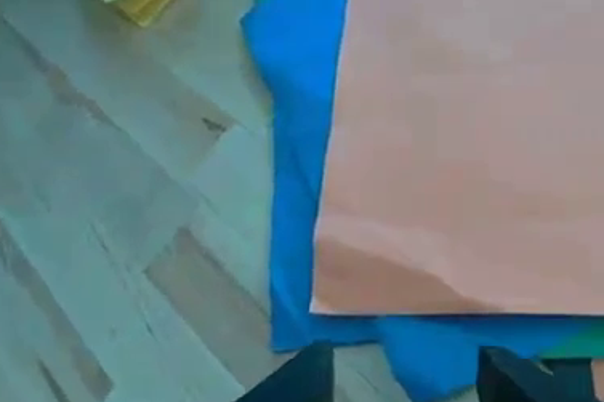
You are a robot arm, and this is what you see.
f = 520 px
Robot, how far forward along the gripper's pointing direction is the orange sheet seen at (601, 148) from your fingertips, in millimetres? Looks like 100 mm.
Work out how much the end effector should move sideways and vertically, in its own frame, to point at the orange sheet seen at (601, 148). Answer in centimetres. Go 7.9 cm right and 3.2 cm up.
